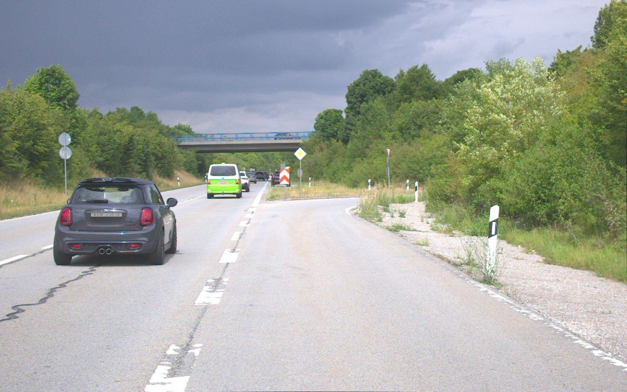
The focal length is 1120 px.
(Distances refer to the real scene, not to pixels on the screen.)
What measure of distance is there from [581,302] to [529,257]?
296 inches

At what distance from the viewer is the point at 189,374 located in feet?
27.0

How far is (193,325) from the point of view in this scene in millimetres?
10733

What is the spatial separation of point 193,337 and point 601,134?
1953 centimetres

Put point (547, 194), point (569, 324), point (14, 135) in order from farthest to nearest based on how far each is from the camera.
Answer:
point (14, 135) → point (547, 194) → point (569, 324)

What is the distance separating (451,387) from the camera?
7791 millimetres

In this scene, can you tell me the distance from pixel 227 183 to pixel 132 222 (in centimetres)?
4497

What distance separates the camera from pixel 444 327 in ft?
34.8

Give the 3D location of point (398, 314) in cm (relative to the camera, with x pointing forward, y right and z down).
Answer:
(1159, 90, 126)

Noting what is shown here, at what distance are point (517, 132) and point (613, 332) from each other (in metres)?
23.0

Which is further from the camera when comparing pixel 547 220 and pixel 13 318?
pixel 547 220

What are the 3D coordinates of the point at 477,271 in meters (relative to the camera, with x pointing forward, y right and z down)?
(16.75, 2.49, 1.18)

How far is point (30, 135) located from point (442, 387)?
2161 inches

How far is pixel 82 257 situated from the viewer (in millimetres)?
18561

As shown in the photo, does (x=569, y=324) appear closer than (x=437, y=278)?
Yes

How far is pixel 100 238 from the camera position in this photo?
54.9 ft

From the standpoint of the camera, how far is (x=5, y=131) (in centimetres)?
5248

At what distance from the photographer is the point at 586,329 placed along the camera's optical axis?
1081 cm

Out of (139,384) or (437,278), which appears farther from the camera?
(437,278)

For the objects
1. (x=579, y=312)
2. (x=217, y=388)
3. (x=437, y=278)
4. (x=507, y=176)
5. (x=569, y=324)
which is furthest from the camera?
(x=507, y=176)

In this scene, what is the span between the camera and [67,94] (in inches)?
3020

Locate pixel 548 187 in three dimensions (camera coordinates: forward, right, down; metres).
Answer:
(27.28, 5.77, -0.12)

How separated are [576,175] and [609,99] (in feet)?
9.21
